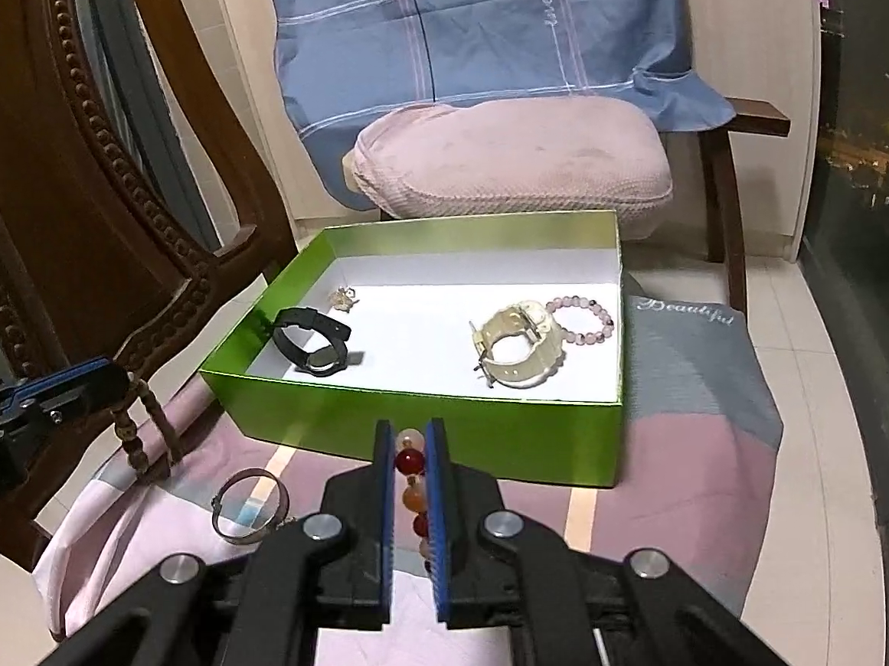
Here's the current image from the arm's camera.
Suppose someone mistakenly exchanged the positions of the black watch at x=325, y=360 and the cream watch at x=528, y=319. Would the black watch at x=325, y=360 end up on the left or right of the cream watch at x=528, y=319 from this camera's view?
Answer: right
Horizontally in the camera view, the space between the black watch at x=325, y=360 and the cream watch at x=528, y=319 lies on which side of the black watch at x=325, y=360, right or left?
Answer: right
